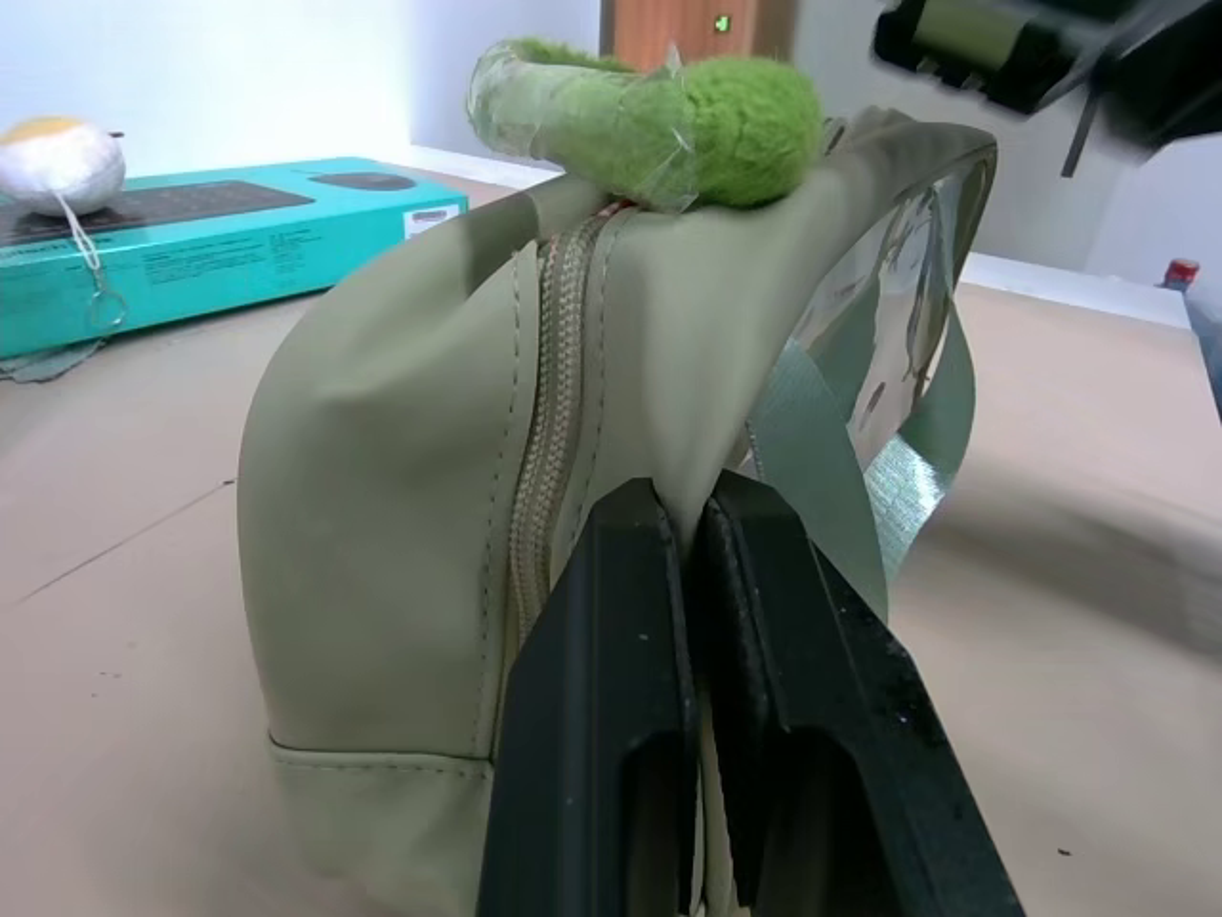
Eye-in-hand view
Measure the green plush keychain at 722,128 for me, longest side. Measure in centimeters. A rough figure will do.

Approximately 6 centimeters

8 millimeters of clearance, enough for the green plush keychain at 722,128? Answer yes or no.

No

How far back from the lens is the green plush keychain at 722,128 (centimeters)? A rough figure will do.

Approximately 11 centimeters

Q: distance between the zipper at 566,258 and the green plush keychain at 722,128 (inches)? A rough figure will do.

Approximately 1 inch

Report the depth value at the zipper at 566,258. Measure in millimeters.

Approximately 108 millimeters

